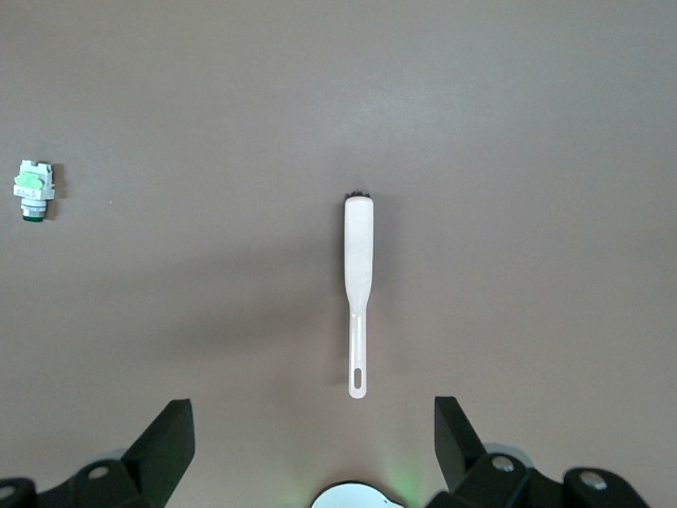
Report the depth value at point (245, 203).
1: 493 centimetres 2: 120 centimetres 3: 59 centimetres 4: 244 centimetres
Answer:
3
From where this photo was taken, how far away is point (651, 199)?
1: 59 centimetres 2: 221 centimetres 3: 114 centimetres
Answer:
1
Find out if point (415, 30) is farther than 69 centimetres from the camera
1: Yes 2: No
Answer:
2
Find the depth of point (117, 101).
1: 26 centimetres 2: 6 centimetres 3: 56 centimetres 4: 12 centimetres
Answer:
3
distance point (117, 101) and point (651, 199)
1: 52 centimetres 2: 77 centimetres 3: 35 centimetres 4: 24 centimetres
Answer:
2
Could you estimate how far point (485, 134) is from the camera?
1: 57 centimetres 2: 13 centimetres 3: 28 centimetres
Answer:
1
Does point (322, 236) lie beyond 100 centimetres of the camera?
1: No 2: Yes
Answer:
1
